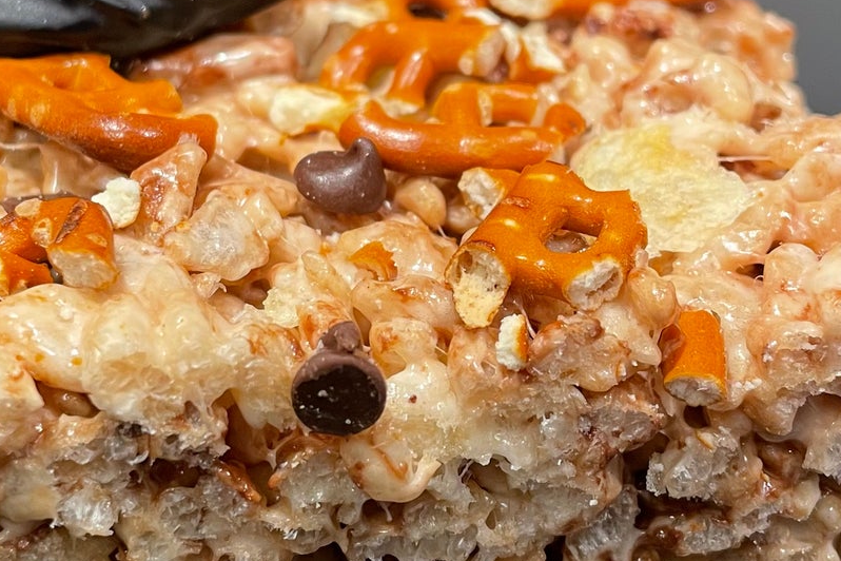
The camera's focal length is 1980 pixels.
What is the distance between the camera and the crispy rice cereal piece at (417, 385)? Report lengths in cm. 14.2 cm
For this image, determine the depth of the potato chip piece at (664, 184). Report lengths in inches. 6.2 in
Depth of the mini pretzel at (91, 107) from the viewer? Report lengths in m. 0.158 m
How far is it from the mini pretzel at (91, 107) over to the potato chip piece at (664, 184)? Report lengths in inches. 1.8 in
